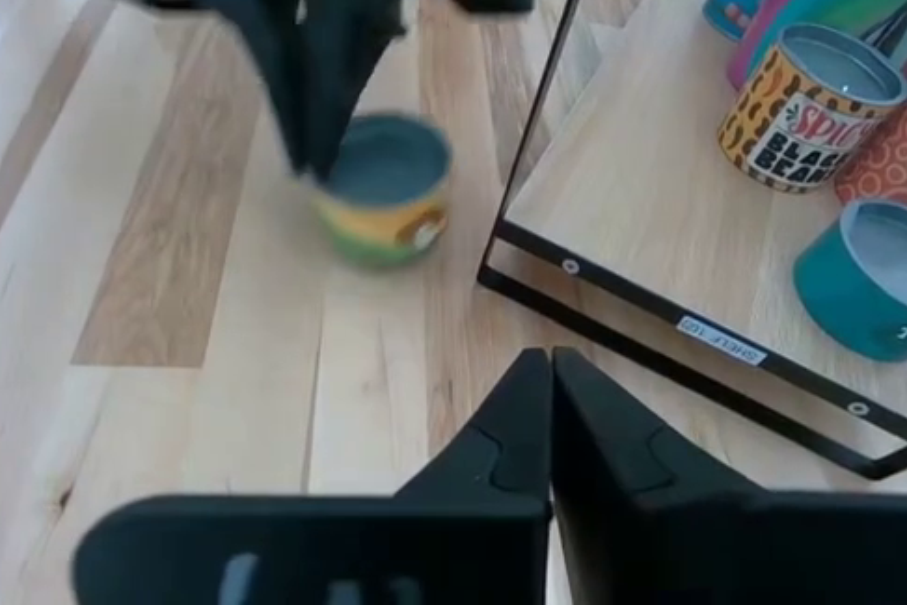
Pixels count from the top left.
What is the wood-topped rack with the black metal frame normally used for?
It is normally used for storing or displaying things.
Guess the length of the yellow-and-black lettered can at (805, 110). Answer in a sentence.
The estimated length of the yellow-and-black lettered can at (805, 110) is 0.086 m.
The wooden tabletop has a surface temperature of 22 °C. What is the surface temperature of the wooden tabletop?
The wooden tabletop's surface temperature is 22 °C.
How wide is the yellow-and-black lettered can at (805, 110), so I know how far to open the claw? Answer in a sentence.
For the yellow-and-black lettered can at (805, 110), the width is 0.061 m.
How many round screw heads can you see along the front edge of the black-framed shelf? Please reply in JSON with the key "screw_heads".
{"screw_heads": 2}
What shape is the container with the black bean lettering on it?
It is a cylinder.
